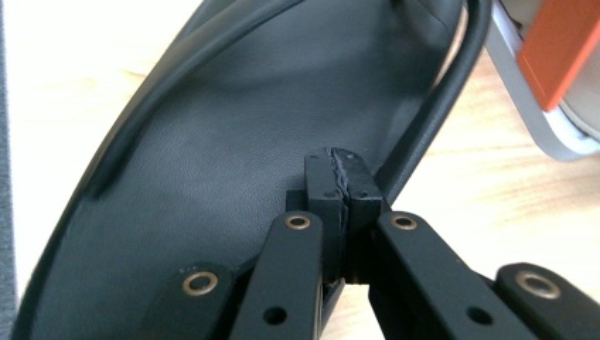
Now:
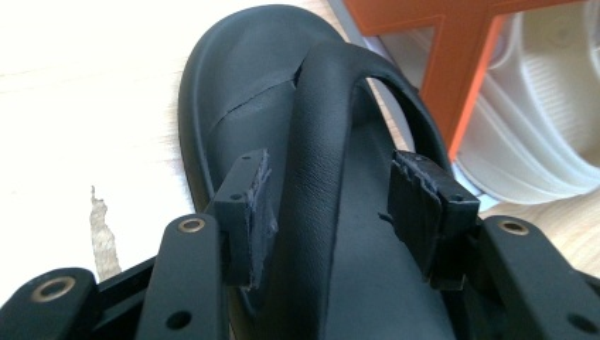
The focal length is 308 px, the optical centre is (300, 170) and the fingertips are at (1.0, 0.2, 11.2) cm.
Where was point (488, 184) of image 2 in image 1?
[596, 125]
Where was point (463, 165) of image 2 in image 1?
[568, 105]
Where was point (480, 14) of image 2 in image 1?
out of view
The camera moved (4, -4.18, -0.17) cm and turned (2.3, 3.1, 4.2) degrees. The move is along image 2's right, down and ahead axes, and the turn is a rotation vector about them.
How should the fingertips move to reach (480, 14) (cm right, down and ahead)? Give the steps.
Same point in image 1: out of view, so can't triangulate
Depth by eye ≈ 14.0 cm
Right of the camera = (x - centre x) × depth / focal length = (480 - 300) × 14.0 / 308 = 8.2 cm
Down from the camera = (y - centre y) × depth / focal length = (14 - 170) × 14.0 / 308 = -7.1 cm
Offset = (right, down, depth) - fingertips = (8.2, -7.1, 14.0) - (1.0, 0.2, 11.2) = (7.2, -7.3, 2.8) cm
Between the fingers? no
